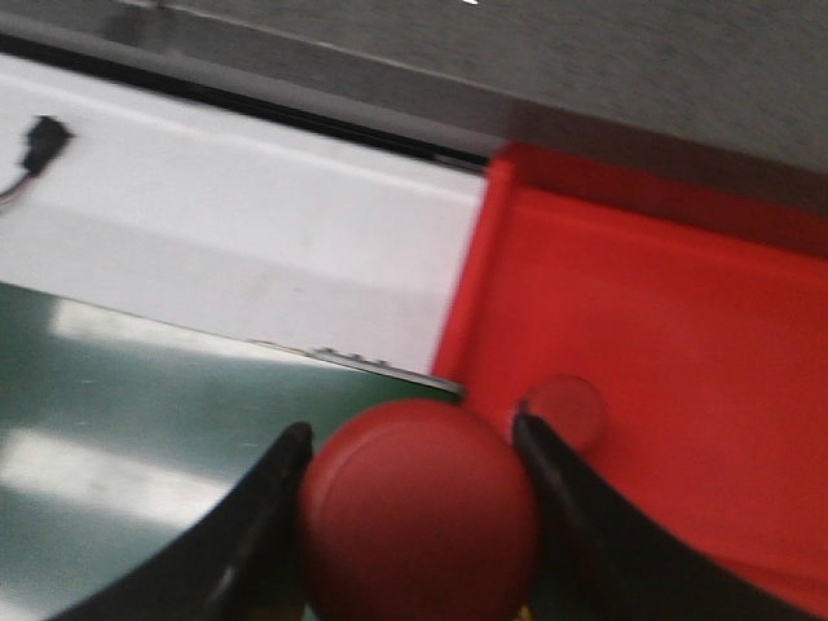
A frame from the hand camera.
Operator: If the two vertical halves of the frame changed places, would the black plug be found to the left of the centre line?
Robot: no
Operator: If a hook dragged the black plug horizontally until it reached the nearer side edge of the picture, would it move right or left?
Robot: left
